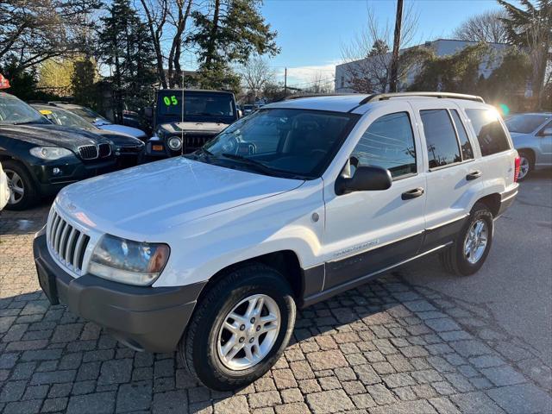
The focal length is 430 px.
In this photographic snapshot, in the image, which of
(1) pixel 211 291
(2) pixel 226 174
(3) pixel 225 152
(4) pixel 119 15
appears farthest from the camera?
(4) pixel 119 15

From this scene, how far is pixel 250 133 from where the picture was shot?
397cm

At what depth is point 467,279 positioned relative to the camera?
4734 mm

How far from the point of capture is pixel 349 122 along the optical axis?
334 centimetres

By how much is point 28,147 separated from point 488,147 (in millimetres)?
6116

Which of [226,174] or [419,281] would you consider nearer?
[226,174]

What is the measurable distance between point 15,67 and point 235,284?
20621 millimetres

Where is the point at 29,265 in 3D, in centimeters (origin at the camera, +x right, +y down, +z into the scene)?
(-263, 62, 456)

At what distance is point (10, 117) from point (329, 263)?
6535 millimetres

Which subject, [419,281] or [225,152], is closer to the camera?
[225,152]

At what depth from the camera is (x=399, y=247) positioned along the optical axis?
364 centimetres

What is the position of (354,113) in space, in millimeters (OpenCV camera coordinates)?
(630, -747, 3406)

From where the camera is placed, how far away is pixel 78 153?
6.59 m

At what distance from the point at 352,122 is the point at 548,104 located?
24.7m

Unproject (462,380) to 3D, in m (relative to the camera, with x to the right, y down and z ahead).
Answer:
(1.31, 1.21, 2.98)

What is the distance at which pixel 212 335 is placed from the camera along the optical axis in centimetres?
253

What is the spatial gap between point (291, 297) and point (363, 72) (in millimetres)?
14114

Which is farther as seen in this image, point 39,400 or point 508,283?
point 508,283

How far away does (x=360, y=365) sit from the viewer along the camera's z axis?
122 inches

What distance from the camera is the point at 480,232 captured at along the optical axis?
4820 millimetres

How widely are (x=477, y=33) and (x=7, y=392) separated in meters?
54.4

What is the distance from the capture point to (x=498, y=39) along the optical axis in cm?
4497

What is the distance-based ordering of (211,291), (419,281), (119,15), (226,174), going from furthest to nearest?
(119,15) → (419,281) → (226,174) → (211,291)
